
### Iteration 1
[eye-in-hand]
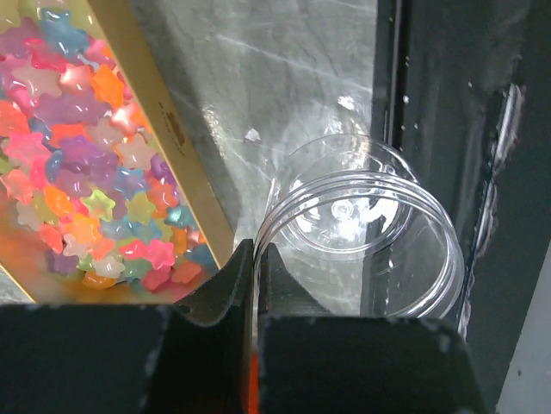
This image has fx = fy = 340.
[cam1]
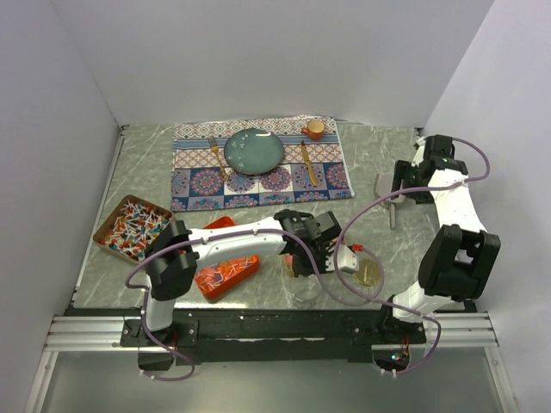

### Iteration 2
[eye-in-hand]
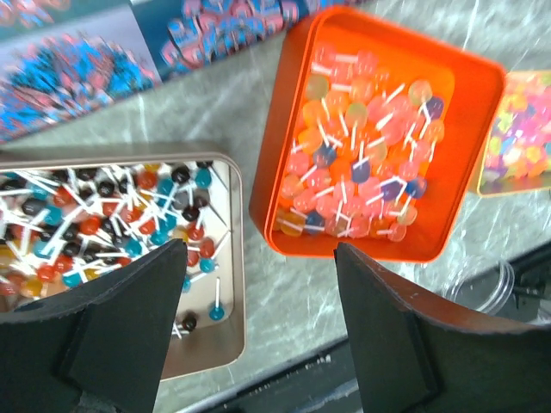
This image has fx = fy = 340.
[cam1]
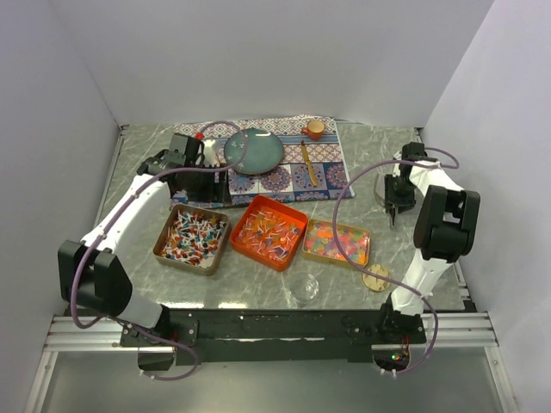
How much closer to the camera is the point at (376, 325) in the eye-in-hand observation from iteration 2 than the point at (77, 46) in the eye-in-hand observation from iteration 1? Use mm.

75

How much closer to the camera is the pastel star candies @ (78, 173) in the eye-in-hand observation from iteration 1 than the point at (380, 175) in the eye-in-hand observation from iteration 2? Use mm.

133

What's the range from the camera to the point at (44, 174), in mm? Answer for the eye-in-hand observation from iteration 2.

243

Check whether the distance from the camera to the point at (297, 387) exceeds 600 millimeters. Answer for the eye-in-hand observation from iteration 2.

no

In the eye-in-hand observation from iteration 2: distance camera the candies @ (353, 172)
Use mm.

318

